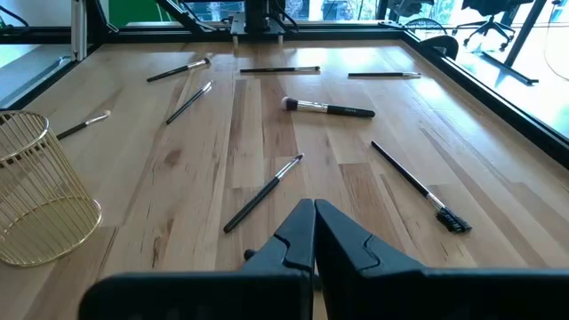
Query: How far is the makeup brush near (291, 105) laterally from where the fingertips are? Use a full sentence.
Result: The lateral offset of the makeup brush near (291, 105) from the gripper fingertips is 10 millimeters left.
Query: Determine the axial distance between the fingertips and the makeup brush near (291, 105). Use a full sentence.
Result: Projected onto the approach axis, the distance from the fingertips to the makeup brush near (291, 105) comes to 345 millimeters.
